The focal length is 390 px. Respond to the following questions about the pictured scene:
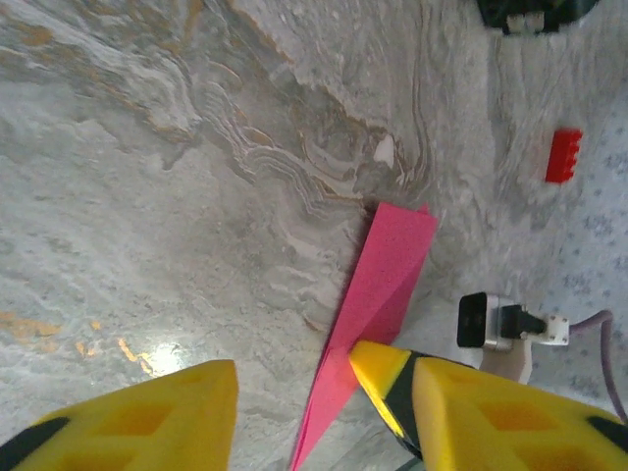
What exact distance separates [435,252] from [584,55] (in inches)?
13.71

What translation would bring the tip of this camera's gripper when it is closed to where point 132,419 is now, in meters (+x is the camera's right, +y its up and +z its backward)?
(-0.036, 0.001, 0.022)

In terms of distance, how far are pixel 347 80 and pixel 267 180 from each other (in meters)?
0.067

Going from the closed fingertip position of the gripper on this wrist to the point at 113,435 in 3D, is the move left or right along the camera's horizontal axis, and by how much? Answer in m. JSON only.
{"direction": "left", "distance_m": 0.034}

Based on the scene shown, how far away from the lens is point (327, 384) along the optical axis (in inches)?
10.09

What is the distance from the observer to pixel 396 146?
23.9 centimetres

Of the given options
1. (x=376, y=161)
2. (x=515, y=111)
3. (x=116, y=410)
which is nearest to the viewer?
(x=116, y=410)

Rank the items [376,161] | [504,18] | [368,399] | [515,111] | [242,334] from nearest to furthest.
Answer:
[242,334] < [376,161] < [504,18] < [368,399] < [515,111]

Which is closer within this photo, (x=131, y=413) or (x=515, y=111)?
(x=131, y=413)

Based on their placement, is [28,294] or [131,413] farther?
[28,294]

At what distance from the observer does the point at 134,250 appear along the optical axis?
14.1 centimetres

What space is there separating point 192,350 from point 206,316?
17 millimetres

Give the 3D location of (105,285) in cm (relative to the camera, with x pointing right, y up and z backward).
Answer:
(-7.7, -1.8, -13.7)

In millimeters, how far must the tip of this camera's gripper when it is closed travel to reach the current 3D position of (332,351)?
161

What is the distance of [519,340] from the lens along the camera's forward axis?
0.264 m

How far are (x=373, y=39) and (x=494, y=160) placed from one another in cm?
20.7

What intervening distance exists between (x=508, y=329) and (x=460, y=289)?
11.9 cm

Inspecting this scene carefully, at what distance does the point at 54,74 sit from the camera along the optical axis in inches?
4.34

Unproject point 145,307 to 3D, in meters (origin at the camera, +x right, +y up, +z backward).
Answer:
(-0.068, -0.028, -0.151)

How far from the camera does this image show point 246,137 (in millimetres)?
162

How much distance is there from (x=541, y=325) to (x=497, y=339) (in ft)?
0.116

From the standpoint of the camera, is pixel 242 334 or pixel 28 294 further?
pixel 242 334

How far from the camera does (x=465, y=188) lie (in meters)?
0.325

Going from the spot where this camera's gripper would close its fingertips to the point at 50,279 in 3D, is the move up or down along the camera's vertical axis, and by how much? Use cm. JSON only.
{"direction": "up", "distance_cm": 2.1}

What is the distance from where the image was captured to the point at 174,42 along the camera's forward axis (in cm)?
13.1

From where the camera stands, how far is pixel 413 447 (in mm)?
235

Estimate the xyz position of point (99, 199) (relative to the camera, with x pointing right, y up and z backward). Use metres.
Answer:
(-0.073, 0.012, -0.128)
